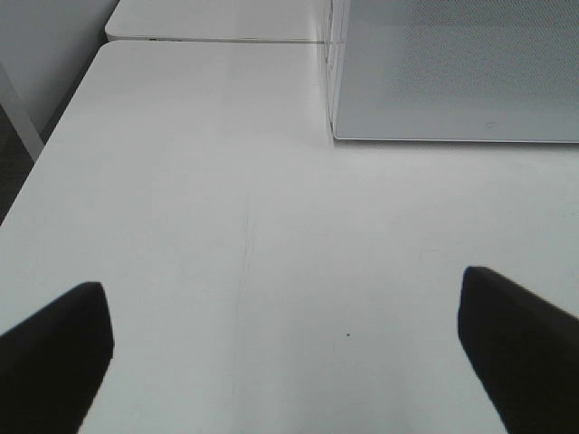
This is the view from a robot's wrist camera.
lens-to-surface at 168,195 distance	19 inches
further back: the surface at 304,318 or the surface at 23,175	The surface at 23,175
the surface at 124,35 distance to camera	28 inches
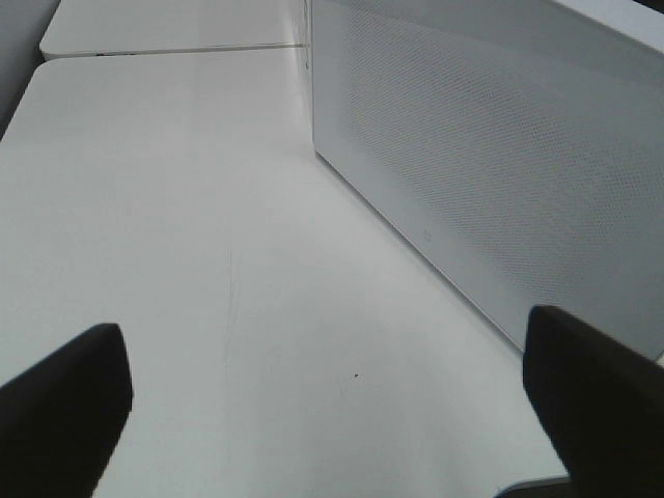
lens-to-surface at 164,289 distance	17 inches
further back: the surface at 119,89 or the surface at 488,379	The surface at 119,89
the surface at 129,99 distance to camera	24 inches
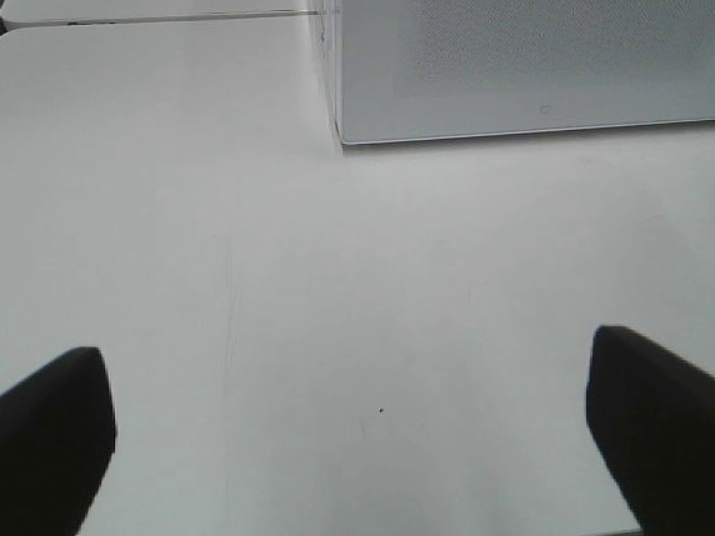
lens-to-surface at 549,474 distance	14 inches
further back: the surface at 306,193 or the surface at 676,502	The surface at 306,193
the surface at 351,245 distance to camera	19 inches
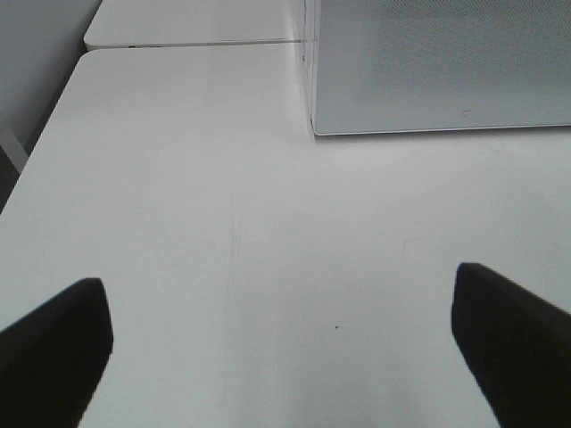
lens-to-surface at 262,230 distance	17 inches
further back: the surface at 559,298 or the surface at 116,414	The surface at 559,298
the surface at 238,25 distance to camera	29 inches
